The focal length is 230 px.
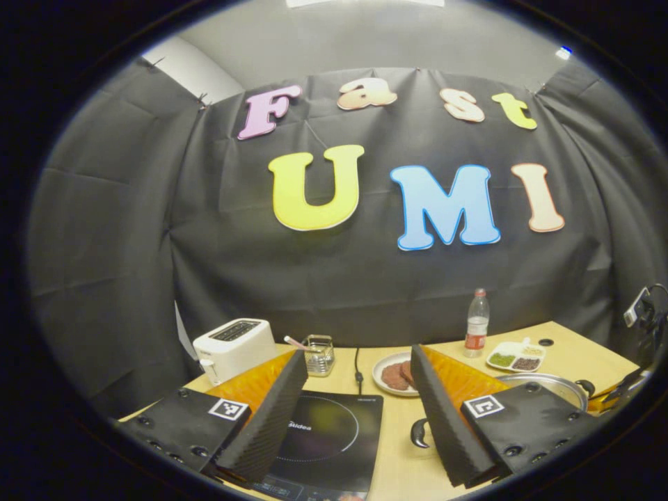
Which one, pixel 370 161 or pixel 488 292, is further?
pixel 370 161

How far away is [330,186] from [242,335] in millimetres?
583

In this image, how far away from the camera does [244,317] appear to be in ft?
2.581

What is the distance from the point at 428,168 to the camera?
26.15 inches

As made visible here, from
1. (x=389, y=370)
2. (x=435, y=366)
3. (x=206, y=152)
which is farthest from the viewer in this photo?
(x=206, y=152)

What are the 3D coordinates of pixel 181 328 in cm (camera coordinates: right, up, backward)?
(-73.3, -40.7, -81.3)

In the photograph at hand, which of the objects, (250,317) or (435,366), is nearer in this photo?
(435,366)

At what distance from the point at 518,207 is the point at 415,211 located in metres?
0.397

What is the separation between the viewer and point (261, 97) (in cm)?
90.5

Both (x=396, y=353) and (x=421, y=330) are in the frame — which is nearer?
(x=396, y=353)

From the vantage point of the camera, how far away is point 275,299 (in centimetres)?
74.3

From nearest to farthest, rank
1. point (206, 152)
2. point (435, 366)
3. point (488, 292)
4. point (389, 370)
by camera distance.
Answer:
point (435, 366), point (389, 370), point (488, 292), point (206, 152)

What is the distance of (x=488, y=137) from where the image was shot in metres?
0.627

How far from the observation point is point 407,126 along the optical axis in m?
0.707

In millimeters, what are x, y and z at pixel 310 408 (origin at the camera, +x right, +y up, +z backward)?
(-55, -353, -334)

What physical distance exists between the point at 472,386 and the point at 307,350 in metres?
0.552

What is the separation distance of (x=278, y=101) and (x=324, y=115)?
32.4 cm

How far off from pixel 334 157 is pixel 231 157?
47.7 centimetres

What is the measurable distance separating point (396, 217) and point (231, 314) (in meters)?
0.745

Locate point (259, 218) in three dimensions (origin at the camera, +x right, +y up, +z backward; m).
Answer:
(-0.266, 0.130, -0.749)

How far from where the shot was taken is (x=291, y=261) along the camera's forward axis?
2.368ft

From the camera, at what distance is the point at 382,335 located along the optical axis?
67.6cm

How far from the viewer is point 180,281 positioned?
0.822m
